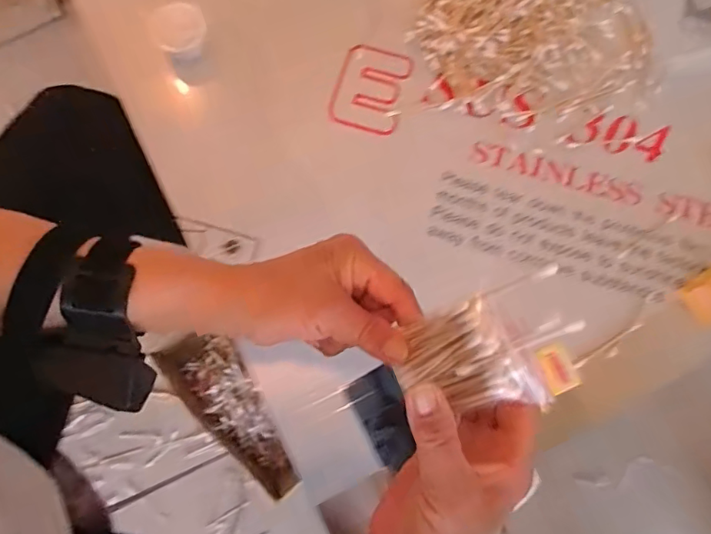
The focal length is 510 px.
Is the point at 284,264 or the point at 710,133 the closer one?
the point at 284,264

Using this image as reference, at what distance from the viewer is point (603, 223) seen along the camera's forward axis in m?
0.47

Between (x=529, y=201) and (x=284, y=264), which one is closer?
(x=284, y=264)

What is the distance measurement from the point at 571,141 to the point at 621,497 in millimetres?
936

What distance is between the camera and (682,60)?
0.51 meters

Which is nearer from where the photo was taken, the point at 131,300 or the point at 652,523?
the point at 131,300

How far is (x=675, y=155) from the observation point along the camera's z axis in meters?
0.49

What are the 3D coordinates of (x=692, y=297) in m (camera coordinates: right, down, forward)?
(0.302, 0.027, 0.450)

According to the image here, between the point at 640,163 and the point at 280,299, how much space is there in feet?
1.30

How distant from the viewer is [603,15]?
0.52 metres

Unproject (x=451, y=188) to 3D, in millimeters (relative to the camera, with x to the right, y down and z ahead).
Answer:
(92, -76, 486)

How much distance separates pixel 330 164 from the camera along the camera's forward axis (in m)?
0.62

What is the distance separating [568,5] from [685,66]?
0.13 meters

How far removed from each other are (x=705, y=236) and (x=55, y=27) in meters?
1.21

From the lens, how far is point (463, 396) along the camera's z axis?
26.8 centimetres

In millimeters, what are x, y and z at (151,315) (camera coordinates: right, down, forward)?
(-120, 28, 299)

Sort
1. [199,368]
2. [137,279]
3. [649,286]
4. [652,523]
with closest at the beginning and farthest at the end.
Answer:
[137,279], [649,286], [199,368], [652,523]

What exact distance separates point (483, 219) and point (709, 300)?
0.21m

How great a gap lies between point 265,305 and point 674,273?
1.276 feet

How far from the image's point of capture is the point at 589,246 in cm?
47.0

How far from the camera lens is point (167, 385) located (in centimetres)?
86.5

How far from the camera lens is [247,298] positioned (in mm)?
291

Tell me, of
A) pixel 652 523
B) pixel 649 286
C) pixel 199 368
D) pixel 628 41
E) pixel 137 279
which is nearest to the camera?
pixel 137 279
